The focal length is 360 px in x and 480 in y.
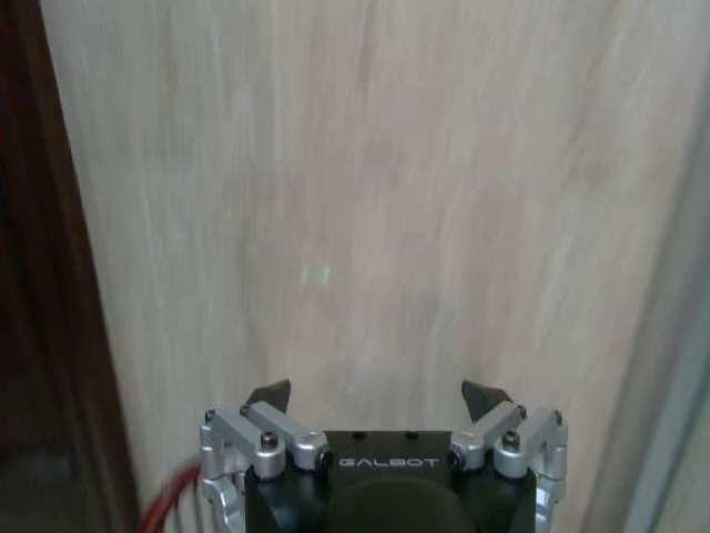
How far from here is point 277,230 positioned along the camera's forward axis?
1.025 feet

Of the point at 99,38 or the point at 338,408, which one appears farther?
the point at 338,408

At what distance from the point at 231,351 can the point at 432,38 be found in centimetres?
27.9

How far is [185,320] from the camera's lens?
0.36 metres

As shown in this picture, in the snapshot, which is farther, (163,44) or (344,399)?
(344,399)

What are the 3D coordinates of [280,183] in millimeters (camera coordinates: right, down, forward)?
(-67, -57, 300)

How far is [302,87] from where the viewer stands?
277mm

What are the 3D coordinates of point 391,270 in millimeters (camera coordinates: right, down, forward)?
(28, -3, 324)

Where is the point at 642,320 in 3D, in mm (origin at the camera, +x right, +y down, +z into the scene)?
(243, 29, 305)

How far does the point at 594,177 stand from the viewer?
0.966 feet

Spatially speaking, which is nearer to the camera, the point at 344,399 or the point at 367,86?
the point at 367,86

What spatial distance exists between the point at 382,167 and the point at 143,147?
0.20 metres

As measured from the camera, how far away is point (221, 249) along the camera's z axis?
32.3 centimetres

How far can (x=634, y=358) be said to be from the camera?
1.026 ft

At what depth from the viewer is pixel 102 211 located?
32.6 cm

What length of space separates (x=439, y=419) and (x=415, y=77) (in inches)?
8.90

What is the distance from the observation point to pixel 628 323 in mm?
315

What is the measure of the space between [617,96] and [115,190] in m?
0.42

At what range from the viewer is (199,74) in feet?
0.92

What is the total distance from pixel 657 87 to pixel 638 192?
0.06 metres

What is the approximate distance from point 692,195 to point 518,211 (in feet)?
0.39
